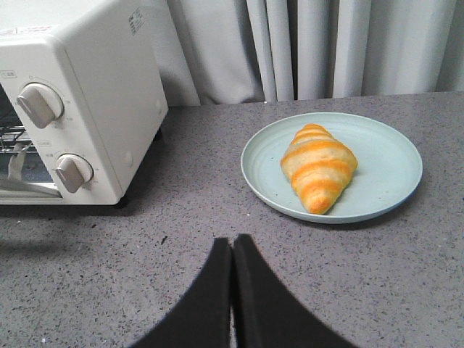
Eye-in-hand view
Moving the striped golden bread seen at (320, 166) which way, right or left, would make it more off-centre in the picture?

right

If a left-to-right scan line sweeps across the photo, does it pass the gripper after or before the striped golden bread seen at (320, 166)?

before

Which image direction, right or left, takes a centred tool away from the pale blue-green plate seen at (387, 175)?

left

